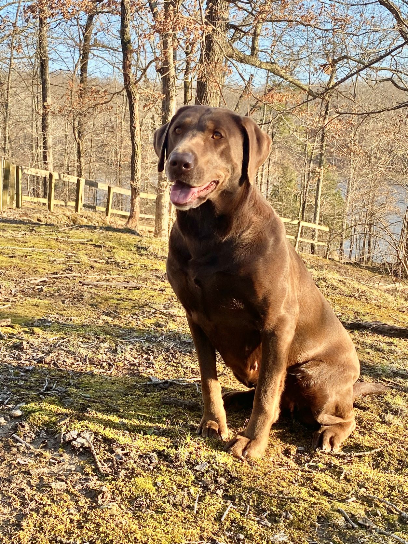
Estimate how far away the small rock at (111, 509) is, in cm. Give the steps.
Edge pixels: (100, 509), (120, 509)
Real span ≈ 8.5 cm
Apparent span = 120 - 100 = 20 px
Focal length ≈ 460 px
Distance = focal length * real span / apparent span = 460 * 8.5 / 20 = 195.5 cm
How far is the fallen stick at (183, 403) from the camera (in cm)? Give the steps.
Edge pixels: (160, 399), (201, 407)
Real span ≈ 29.4 cm
Apparent span = sqrt((201 - 160)^2 + (407 - 399)^2) = 42 px
Distance = focal length * real span / apparent span = 460 * 29.4 / 42 = 322.0 cm
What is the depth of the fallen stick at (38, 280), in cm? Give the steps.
Edge pixels: (28, 281), (48, 279)
Real span ≈ 26.5 cm
Apparent span = sqrt((48 - 28)^2 + (281 - 279)^2) = 20 px
Distance = focal length * real span / apparent span = 460 * 26.5 / 20 = 609.5 cm
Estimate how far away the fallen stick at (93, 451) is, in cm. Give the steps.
Edge pixels: (81, 434), (106, 474)
Real span ≈ 23.7 cm
Apparent span = sqrt((106 - 81)^2 + (474 - 434)^2) = 47 px
Distance = focal length * real span / apparent span = 460 * 23.7 / 47 = 232.0 cm
